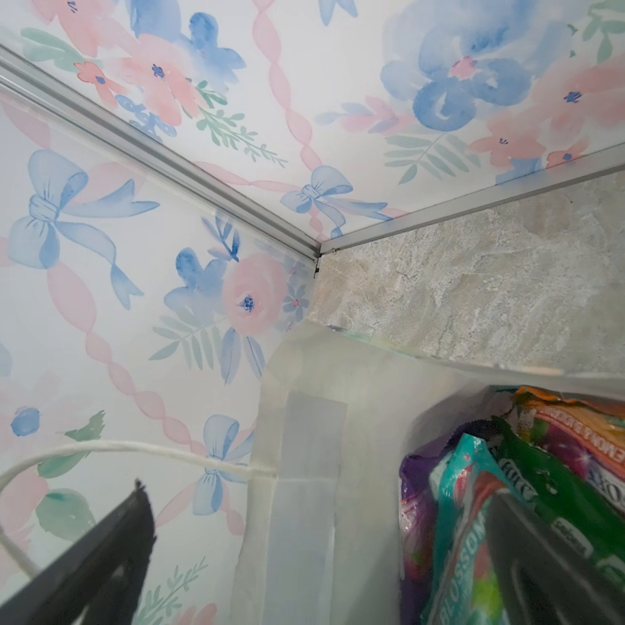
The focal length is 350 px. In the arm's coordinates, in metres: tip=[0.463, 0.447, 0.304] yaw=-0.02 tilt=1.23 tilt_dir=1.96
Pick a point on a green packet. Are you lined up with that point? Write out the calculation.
Green packet: pixel (568, 504)
Spot straight below the gripper: (604, 536)
Offset right in the image ≈ 0.023 m (measured in the arm's xy plane; from this camera angle, the point appears left of the landing spot)
Offset up in the image ≈ 0.008 m
Image right, in the arm's axes = (cos(yaw), sin(yaw)) = (cos(-0.02), sin(-0.02)) = (1.000, -0.020)
Image up, in the arm's axes = (-sin(yaw), cos(yaw)) = (0.020, 1.000)
Move = offset right · image right + offset up · image up = 0.023 · (1.000, -0.020) + 0.008 · (0.020, 1.000) = (0.023, 0.008) m
New position = tip + move = (0.463, 0.447) + (0.023, 0.008) = (0.486, 0.455) m
Length of the move = √(0.023² + 0.008²) = 0.024 m
Lined up (within 0.02 m)? 0.024 ≥ 0.02, so no
